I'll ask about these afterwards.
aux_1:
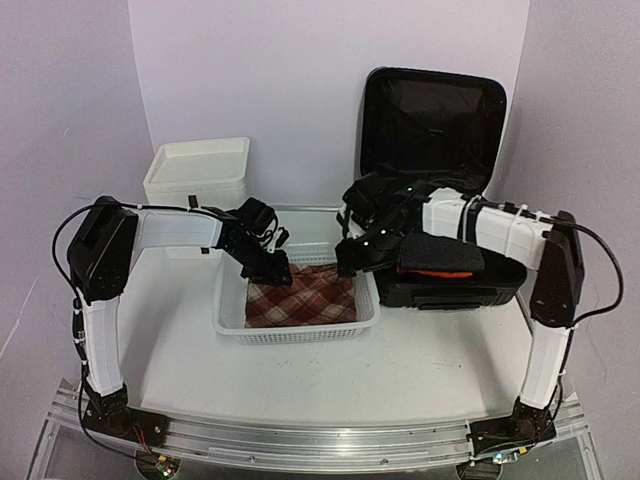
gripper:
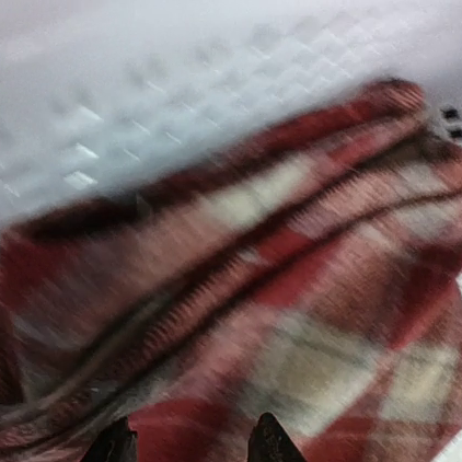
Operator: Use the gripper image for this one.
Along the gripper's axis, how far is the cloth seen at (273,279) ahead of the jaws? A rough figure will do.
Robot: approximately 3 cm
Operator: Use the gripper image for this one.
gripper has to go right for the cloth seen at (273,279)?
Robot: yes
